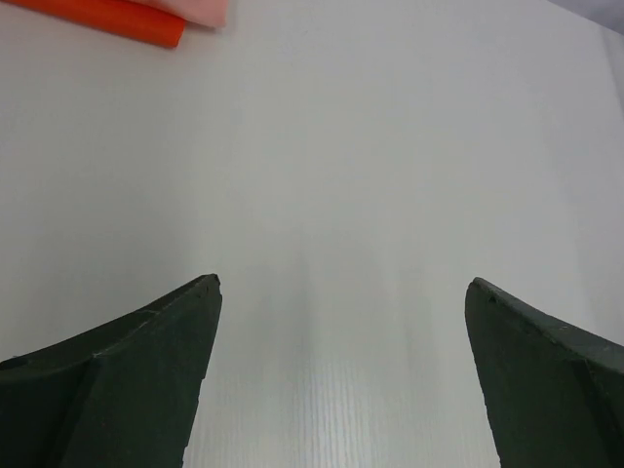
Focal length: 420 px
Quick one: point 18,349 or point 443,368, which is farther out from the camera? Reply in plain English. Point 443,368 is more distant.
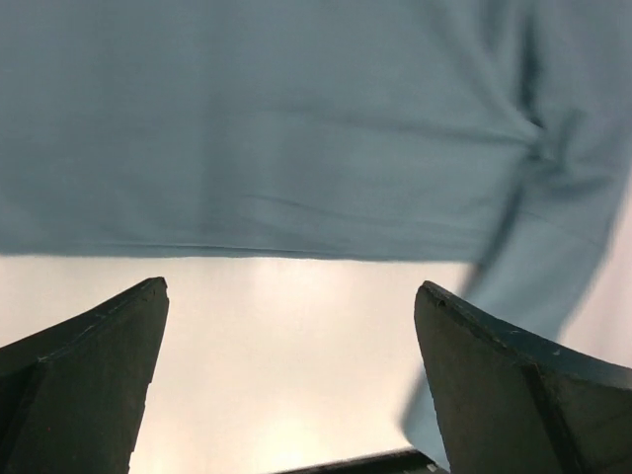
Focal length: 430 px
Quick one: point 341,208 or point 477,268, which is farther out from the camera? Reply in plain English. Point 477,268 is more distant.
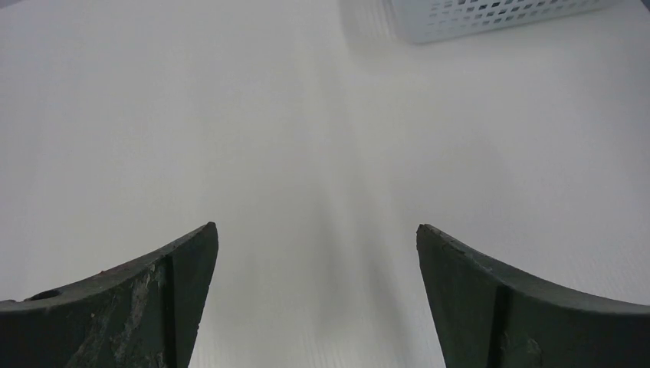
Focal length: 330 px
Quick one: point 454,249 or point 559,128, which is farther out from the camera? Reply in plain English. Point 559,128 is more distant.
